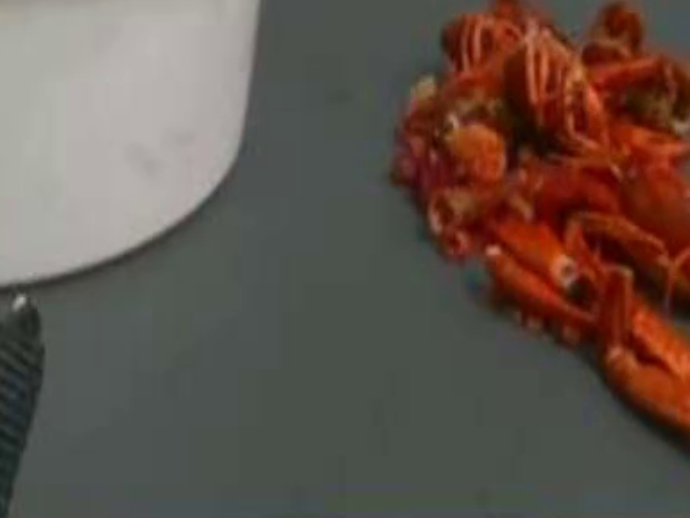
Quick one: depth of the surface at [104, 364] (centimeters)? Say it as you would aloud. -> twenty-seven centimetres
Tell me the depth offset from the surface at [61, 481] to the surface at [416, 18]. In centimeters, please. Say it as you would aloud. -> twenty-five centimetres
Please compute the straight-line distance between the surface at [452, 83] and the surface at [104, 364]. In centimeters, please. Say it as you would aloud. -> twenty centimetres
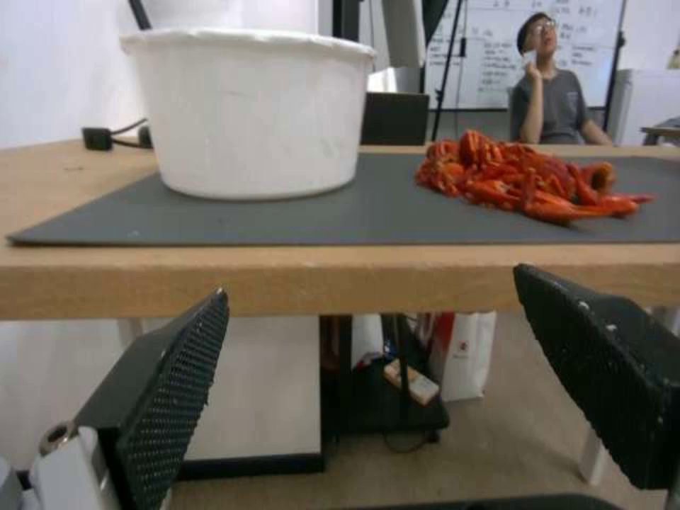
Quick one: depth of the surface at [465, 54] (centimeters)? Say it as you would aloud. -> two hundred fifty-nine centimetres
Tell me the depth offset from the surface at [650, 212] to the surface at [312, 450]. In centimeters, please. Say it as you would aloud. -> seventy-nine centimetres
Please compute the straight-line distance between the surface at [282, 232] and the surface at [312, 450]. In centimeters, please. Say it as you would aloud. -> ninety-five centimetres
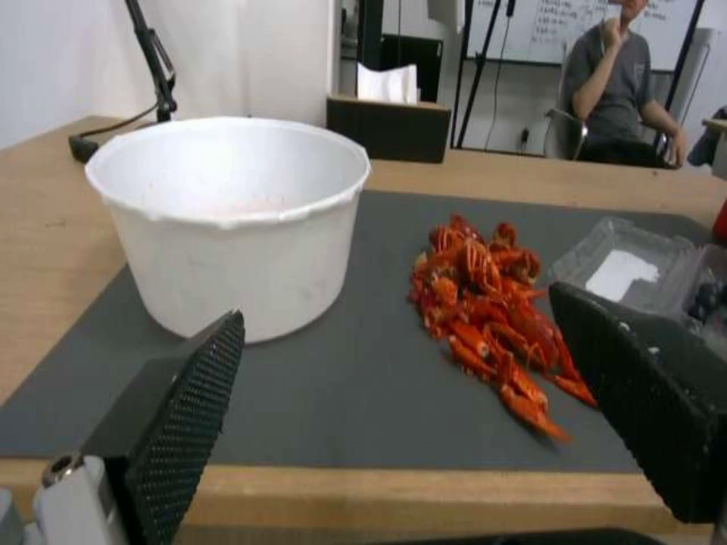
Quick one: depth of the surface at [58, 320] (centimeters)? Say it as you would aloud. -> twenty-nine centimetres
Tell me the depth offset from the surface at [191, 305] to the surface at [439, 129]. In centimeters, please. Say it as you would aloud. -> forty-one centimetres
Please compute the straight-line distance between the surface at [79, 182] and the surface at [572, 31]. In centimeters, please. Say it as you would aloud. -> two hundred ninety-three centimetres
